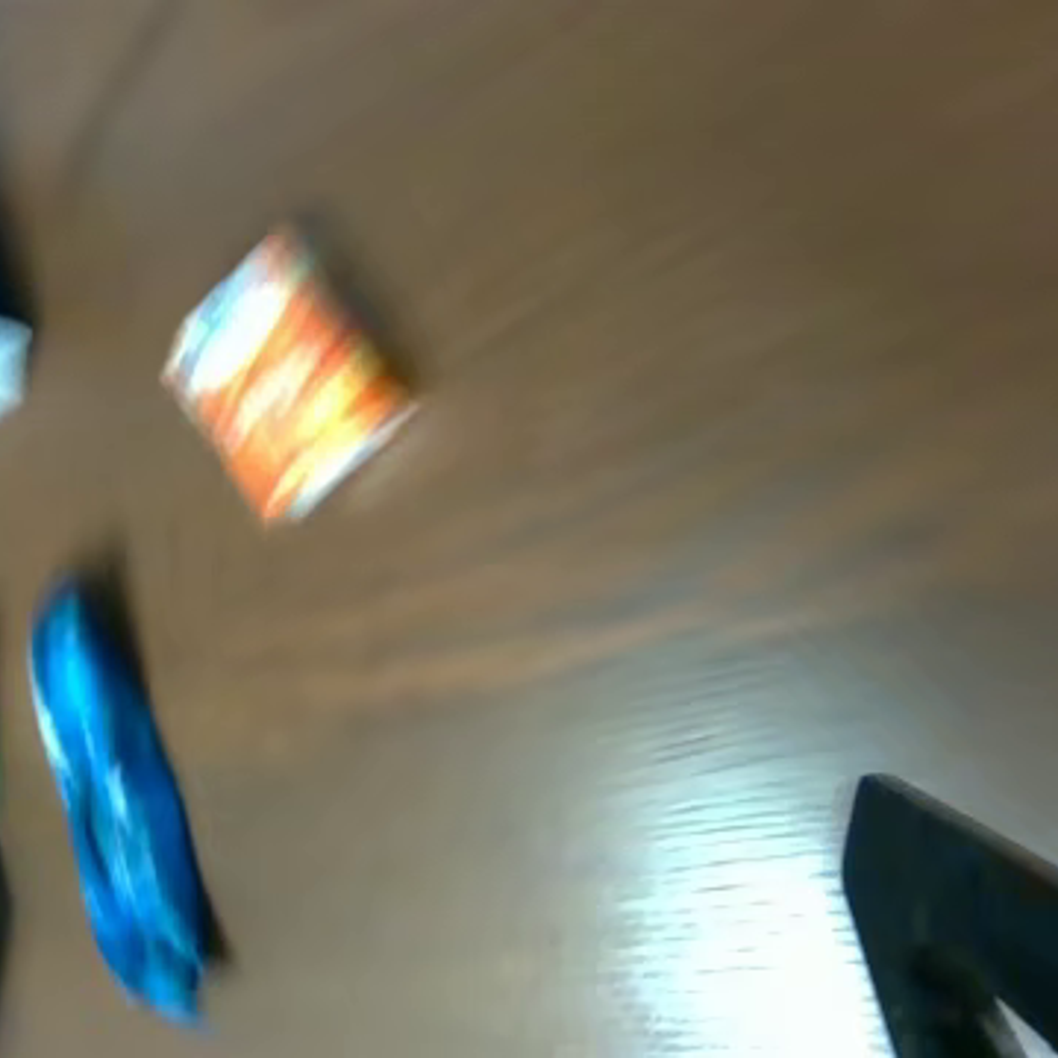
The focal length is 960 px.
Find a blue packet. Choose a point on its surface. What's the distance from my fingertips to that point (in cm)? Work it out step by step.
Where the fingertips would meet: pixel (398, 875), depth: about 9.5 cm
Blue packet: pixel (130, 836), depth: about 40.7 cm
Ahead = object depth - fingertip depth = 40.7 - 9.5 = 31.2 cm
Right of the fingertips: about -11.5 cm
Down from the fingertips: about 9.8 cm
Straight-line distance = sqrt(ahead^2 + right^2 + down^2) = sqrt(31.2^2 + (-11.5)^2 + 9.8^2) = 34.7 cm
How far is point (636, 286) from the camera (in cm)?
29.3
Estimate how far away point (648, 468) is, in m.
0.299
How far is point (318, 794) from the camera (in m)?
0.381
